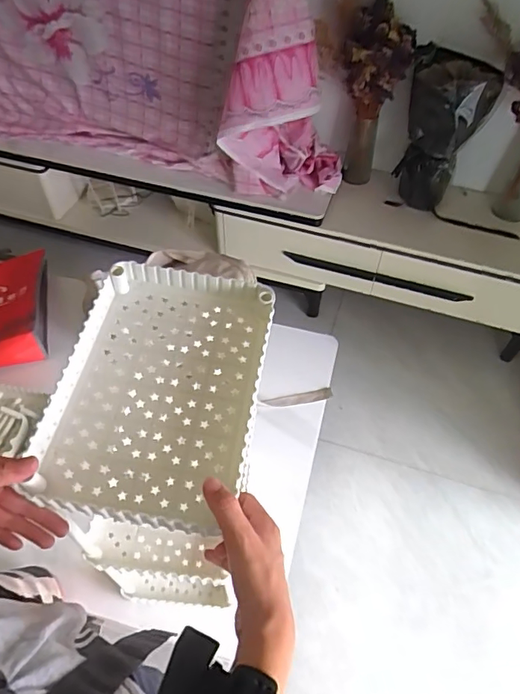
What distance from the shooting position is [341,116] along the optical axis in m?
1.491

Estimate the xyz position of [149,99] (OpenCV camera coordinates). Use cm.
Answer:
(-34.4, -77.4, 152.6)

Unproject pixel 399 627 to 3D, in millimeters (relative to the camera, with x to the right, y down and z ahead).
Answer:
(332, 667, 1164)

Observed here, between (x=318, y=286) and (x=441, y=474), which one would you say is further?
(x=318, y=286)

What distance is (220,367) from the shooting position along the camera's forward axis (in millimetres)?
547

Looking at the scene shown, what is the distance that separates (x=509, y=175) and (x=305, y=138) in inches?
26.24

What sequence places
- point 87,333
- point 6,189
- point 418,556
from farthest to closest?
point 6,189
point 418,556
point 87,333

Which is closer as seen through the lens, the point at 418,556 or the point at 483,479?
the point at 418,556

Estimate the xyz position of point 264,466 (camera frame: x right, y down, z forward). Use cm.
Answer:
(1.0, 25.0, 102.3)

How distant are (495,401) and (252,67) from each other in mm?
1365

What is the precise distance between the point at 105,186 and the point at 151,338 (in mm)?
1561

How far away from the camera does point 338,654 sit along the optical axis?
1.102m

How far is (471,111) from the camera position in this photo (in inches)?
51.01

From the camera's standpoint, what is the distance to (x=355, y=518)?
4.497 ft

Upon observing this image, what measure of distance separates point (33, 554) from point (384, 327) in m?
1.502

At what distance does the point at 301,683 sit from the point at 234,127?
135.4cm

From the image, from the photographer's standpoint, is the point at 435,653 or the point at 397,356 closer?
the point at 435,653

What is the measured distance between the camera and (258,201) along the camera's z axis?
153.8 centimetres

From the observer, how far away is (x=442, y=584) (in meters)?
1.226

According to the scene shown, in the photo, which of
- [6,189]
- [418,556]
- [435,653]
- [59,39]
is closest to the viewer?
[435,653]

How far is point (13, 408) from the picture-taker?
103.5 centimetres

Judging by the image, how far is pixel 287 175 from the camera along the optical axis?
5.112 feet

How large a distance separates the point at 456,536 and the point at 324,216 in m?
0.981
